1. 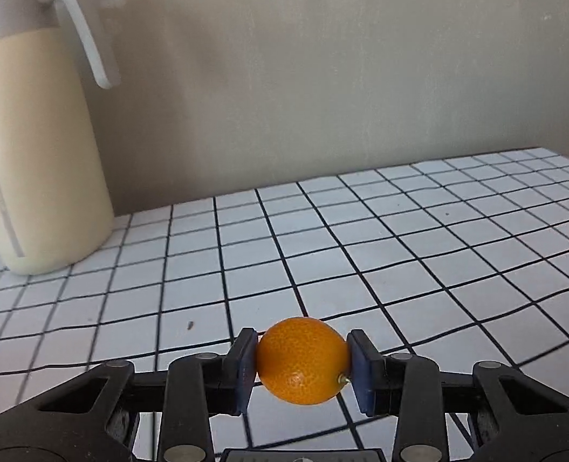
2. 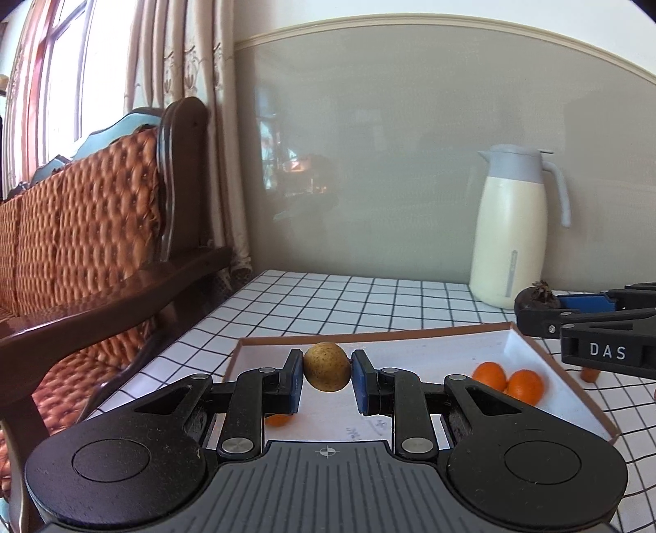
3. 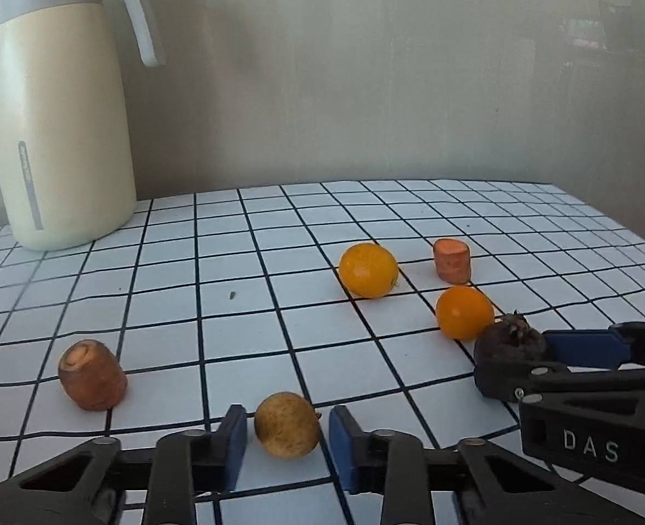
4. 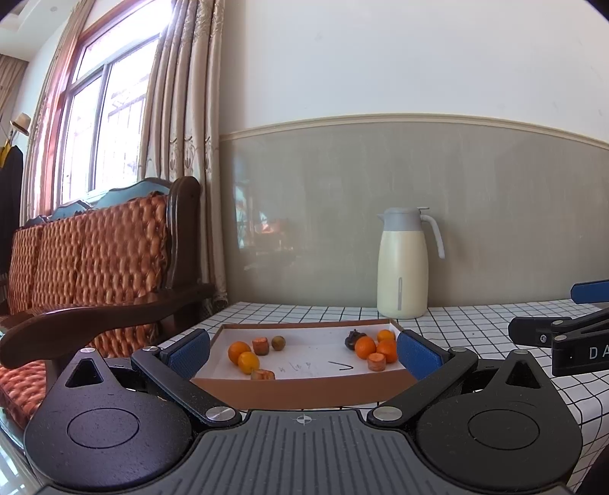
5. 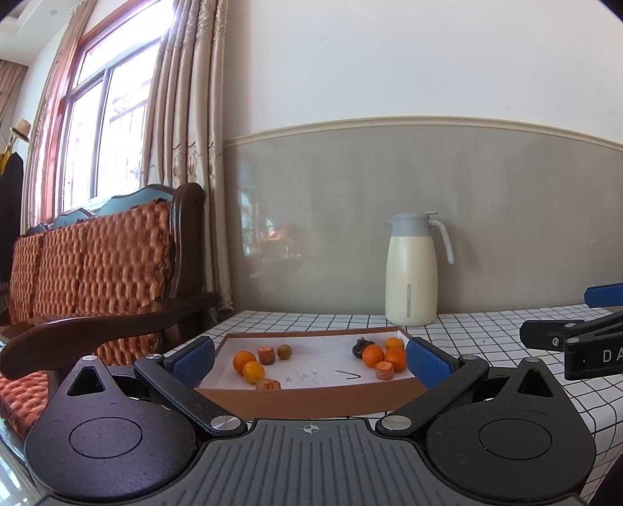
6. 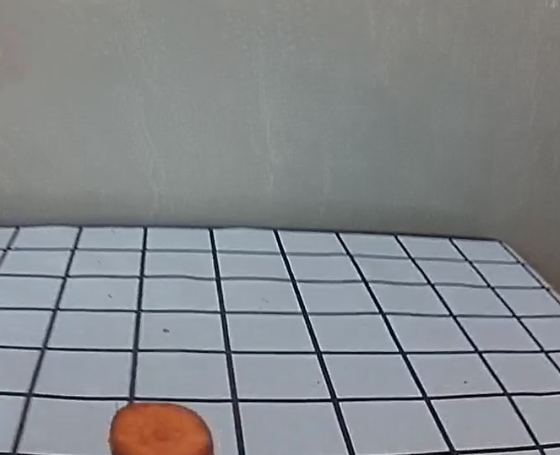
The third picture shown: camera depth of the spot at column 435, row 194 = 458 mm
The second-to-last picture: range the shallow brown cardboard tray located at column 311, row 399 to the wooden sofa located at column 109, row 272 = 829 mm
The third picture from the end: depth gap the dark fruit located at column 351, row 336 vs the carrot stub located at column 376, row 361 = 92 mm
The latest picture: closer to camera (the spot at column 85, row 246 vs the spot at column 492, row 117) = the spot at column 85, row 246
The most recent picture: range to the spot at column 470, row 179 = 506 mm
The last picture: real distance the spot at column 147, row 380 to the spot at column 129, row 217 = 223 mm
